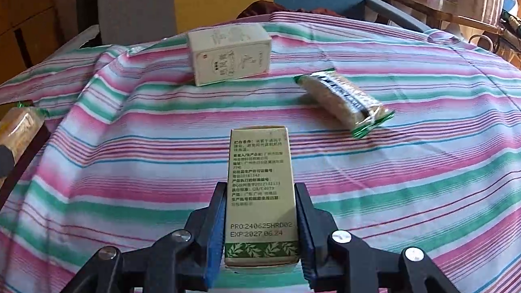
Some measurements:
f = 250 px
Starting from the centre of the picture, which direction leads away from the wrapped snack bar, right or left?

left

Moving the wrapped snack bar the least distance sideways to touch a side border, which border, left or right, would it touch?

right

